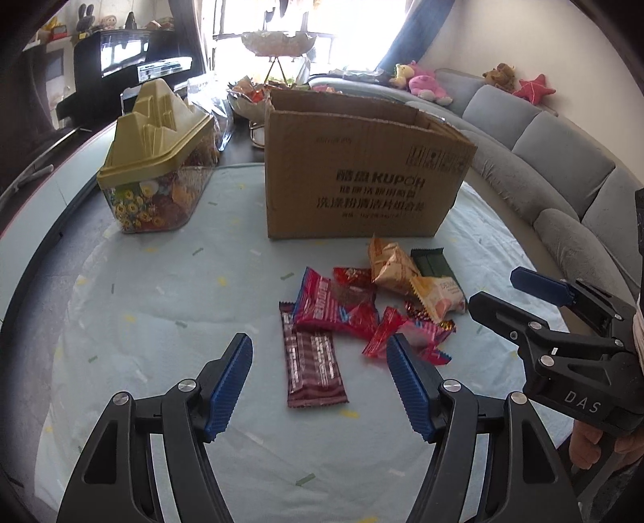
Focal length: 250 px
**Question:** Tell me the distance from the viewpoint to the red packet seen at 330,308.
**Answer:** 209 mm

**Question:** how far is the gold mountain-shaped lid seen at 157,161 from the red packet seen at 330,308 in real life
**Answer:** 241 mm

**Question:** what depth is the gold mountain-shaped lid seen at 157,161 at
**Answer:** 209 mm

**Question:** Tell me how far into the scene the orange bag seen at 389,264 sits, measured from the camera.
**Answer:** 227 mm

